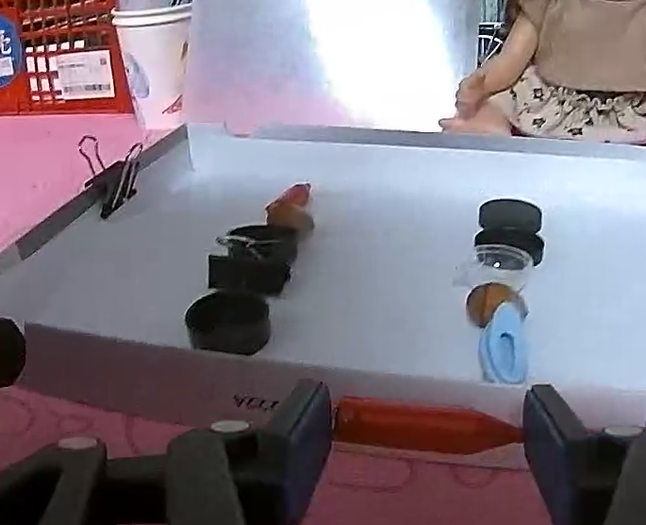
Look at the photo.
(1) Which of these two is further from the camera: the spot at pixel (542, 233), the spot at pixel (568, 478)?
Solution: the spot at pixel (542, 233)
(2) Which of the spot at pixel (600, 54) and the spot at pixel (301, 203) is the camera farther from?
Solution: the spot at pixel (600, 54)
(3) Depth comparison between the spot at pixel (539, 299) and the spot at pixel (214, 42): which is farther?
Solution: the spot at pixel (214, 42)
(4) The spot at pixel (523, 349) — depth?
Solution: approx. 24.7 cm
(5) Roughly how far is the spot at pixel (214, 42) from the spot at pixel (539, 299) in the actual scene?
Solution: approx. 34.7 cm
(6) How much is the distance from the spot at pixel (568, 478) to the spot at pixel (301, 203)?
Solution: approx. 30.9 cm
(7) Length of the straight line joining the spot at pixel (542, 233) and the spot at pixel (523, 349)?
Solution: approx. 11.5 cm
